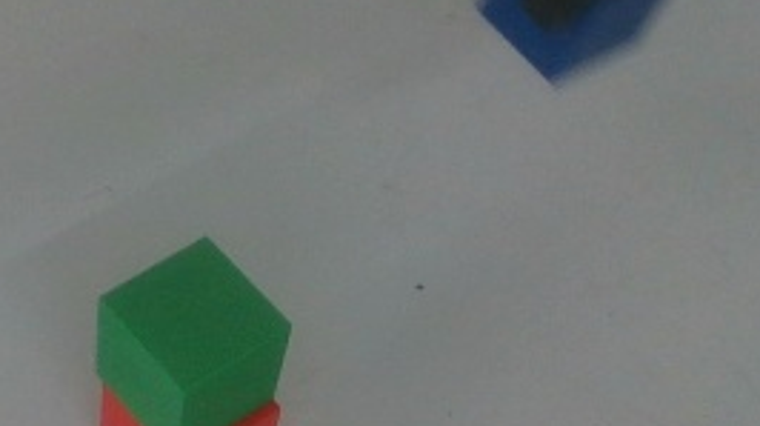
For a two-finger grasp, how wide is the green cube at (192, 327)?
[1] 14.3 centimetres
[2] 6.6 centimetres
2
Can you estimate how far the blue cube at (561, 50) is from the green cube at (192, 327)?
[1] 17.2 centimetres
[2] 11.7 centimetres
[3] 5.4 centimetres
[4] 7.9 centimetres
1
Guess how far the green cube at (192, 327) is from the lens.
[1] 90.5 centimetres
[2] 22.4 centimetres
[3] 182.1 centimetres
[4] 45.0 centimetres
4
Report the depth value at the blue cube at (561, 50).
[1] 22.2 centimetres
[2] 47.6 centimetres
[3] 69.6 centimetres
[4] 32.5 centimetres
2
